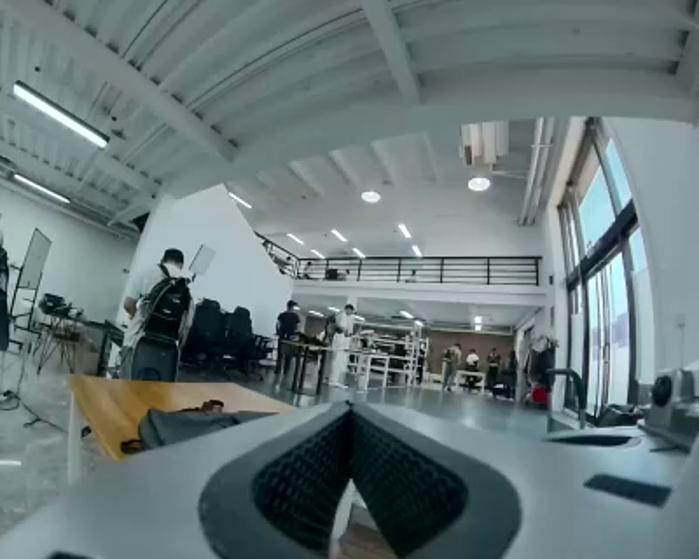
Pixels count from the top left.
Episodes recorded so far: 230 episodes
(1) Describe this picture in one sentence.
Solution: A wide-angle view from a gripper shows a large, bright indoor workspace with people standing around, tables, dark chairs, a railed upper level and tall windows on the right.
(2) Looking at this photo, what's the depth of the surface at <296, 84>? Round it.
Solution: about 6 feet
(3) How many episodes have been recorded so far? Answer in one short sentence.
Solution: So far, 230 episodes have been recorded.
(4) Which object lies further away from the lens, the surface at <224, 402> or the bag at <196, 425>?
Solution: the surface at <224, 402>
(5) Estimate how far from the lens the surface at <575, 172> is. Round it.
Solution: about 13 feet
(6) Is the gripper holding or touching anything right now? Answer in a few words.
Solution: Nothing, as far as visible
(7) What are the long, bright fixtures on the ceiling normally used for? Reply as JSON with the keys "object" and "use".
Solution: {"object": "ceiling light", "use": "lighting up the room"}
